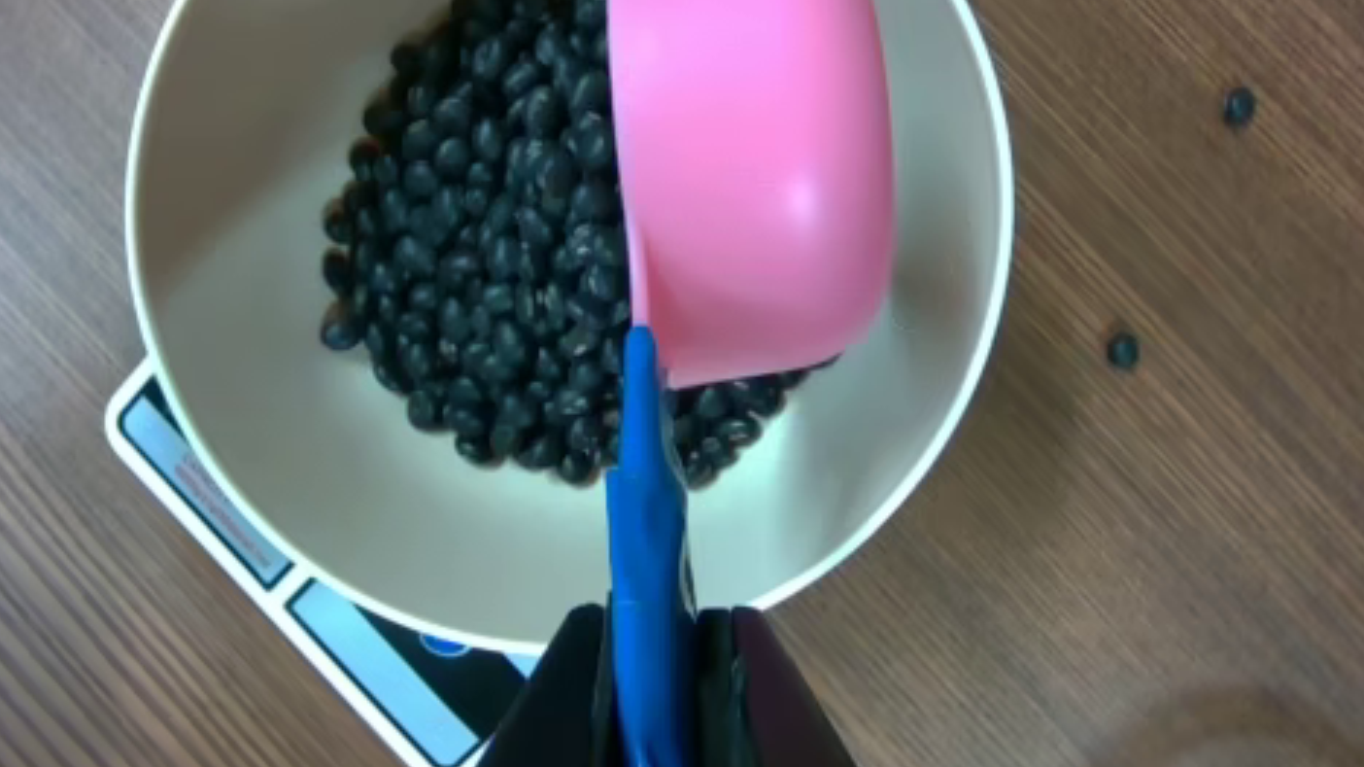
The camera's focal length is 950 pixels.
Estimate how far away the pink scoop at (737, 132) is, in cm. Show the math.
Actual span ~ 3.8 cm
Edge pixels: (617, 144), (887, 119)
Apparent span = sqrt((887 - 617)**2 + (144 - 119)**2) = 271 px
Depth = focal length * actual span / apparent span = 950 * 3.8 / 271 = 13.3 cm
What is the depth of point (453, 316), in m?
0.228
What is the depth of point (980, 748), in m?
0.271
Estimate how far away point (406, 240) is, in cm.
22.7
